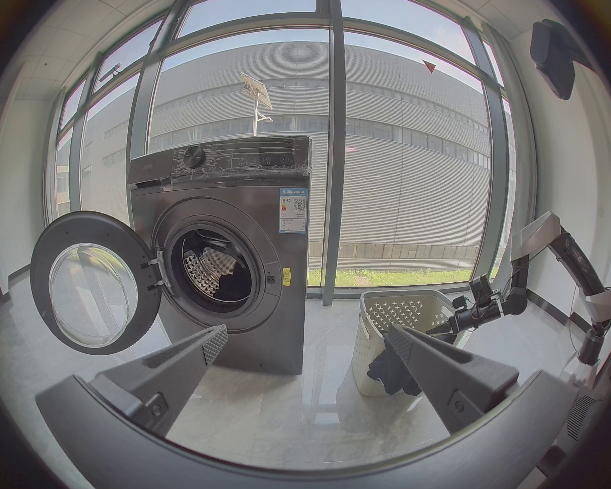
closest to lens, the point at column 375, row 197 or the drum located at column 212, row 269 ... The drum located at column 212, row 269.
the point at column 388, row 107 camera distance ... 0.83 m.
depth reading for the point at column 361, row 167 ... 0.96 m.
further back: the point at column 156, row 192 or the point at column 317, row 340 ... The point at column 317, row 340.
greater camera distance (the point at column 375, row 250, the point at column 171, row 303) ... The point at column 375, row 250.
